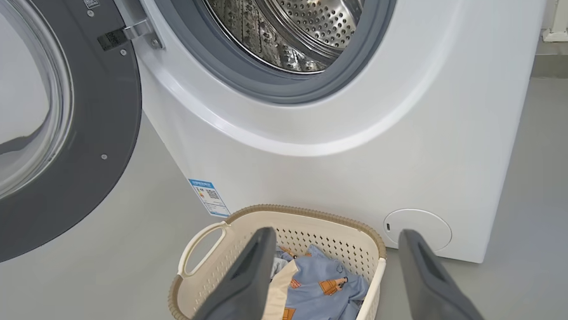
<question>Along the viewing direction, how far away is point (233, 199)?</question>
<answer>65.0 cm or so.</answer>
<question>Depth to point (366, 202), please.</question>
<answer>Roughly 47.6 cm.</answer>
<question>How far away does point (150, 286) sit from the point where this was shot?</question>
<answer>63.5 cm or so.</answer>
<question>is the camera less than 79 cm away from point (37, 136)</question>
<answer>yep</answer>
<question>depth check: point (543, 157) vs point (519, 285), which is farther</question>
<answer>point (543, 157)</answer>
